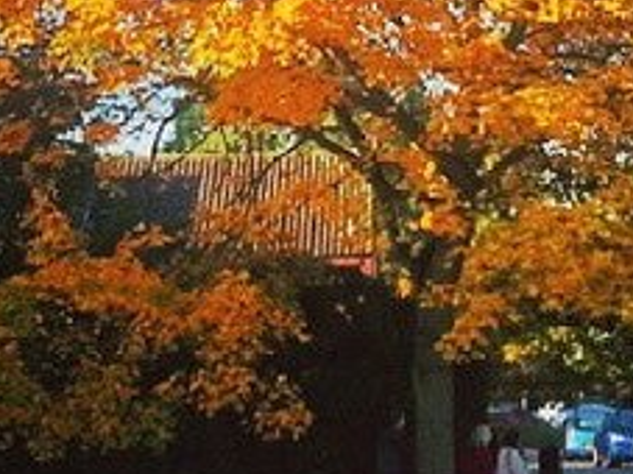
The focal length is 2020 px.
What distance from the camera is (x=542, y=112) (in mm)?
19399

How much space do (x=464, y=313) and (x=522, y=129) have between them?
2885mm

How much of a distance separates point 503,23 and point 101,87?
4670 mm

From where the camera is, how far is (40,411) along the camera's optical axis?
25097 mm

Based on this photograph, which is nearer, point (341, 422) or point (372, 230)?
point (372, 230)

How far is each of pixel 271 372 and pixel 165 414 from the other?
4967mm

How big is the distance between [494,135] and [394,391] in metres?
12.0

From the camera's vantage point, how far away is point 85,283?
23090mm

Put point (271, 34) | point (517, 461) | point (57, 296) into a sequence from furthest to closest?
point (517, 461), point (57, 296), point (271, 34)

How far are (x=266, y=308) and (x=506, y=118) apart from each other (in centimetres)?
529

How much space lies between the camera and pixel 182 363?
96.5 feet

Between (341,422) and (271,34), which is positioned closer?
(271,34)

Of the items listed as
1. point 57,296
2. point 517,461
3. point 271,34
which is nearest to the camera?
point 271,34

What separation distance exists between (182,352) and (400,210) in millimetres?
6083

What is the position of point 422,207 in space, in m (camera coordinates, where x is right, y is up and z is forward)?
(1.17, 0.32, 22.36)

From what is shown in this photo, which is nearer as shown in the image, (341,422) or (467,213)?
(467,213)

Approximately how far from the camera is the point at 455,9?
20340mm

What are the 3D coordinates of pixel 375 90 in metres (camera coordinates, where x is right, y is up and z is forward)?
(0.63, 1.57, 21.74)

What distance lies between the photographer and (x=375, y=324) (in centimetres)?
3179

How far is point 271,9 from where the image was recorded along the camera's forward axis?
1954 cm

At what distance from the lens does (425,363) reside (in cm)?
2472

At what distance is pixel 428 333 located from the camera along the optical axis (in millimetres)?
24754

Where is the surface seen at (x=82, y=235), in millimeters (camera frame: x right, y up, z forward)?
(-2860, 19, 24939)
